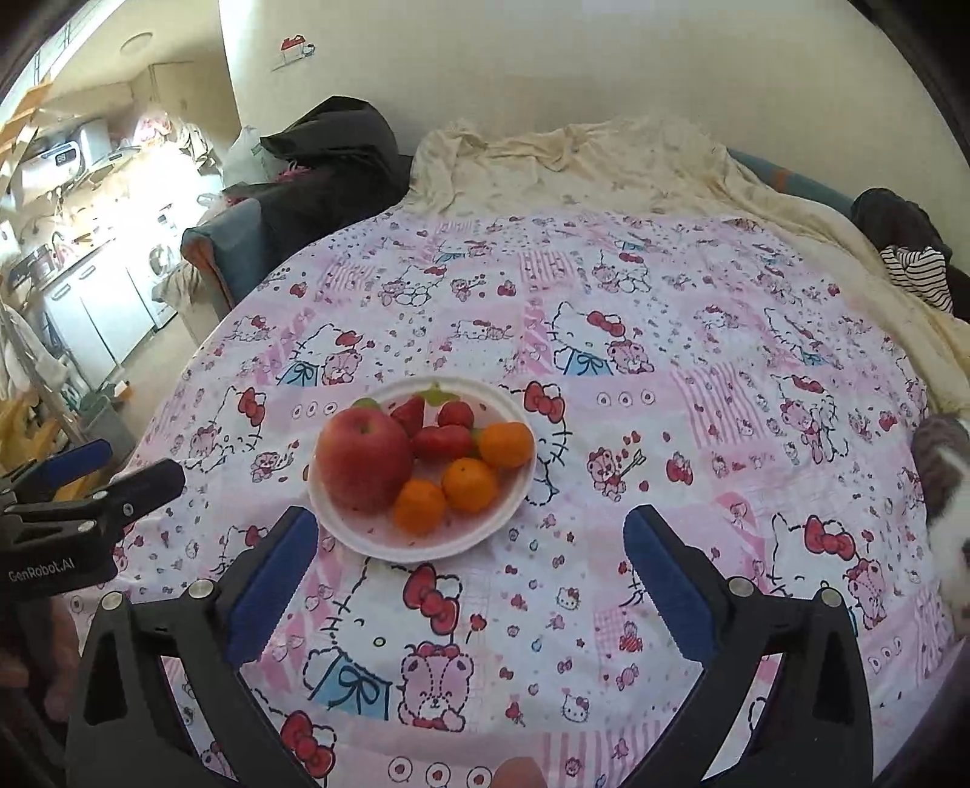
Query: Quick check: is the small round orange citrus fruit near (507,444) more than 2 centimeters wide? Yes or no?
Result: Yes
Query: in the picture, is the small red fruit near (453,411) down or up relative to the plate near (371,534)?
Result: Up
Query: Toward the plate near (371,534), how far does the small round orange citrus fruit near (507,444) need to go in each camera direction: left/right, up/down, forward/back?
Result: 10.7 centimeters to the left, 7.4 centimeters down, 0.4 centimeters back
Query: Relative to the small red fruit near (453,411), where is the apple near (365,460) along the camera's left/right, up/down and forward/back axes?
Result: 6.3 centimeters to the left, 3.5 centimeters down, 7.0 centimeters back
